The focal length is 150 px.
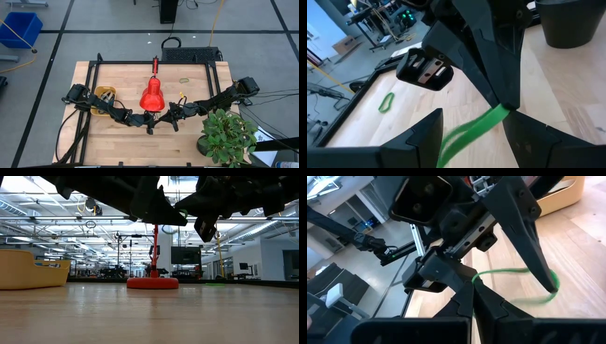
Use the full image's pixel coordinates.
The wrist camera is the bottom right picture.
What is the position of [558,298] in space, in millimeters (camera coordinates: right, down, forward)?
(147, 55, 219)

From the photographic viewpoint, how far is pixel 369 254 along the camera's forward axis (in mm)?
4482

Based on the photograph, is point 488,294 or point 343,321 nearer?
point 488,294

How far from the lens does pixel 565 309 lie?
0.668 feet

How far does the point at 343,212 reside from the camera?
14.782 feet

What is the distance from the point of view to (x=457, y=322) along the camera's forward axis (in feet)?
0.114

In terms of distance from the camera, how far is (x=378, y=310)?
2.015 m

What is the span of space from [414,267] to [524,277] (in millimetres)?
205

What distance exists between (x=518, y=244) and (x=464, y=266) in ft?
0.224

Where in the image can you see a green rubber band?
[520, 283]

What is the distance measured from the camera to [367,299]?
8.050ft

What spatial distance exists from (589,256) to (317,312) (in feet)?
5.218

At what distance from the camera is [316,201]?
4.179 metres

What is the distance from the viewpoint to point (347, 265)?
173.68 inches

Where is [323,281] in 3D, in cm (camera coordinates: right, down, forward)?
(-204.2, 32.0, 231.1)

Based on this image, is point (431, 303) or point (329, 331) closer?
point (431, 303)

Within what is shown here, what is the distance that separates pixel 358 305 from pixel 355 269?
2018mm
